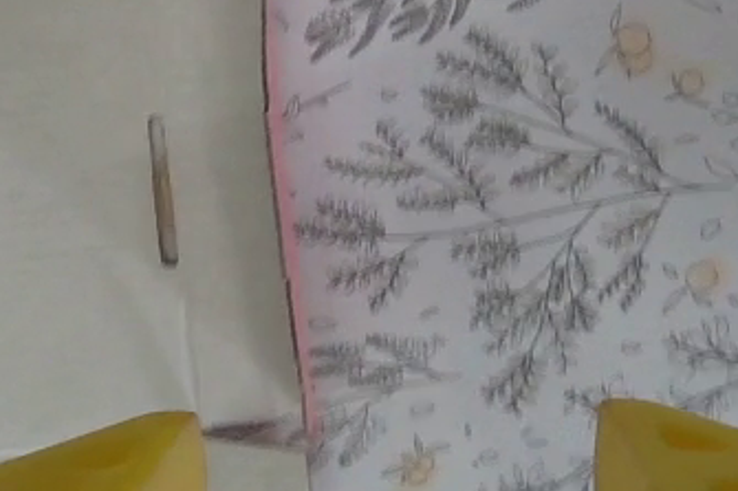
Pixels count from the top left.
Test item: indicate whether the narrow slit at pixel column 166, row 238 is located left or right of the gripper. left
How far off is the narrow slit at pixel column 166, row 238 from whoever took this picture in cm? A rough figure will do. Number only. 23
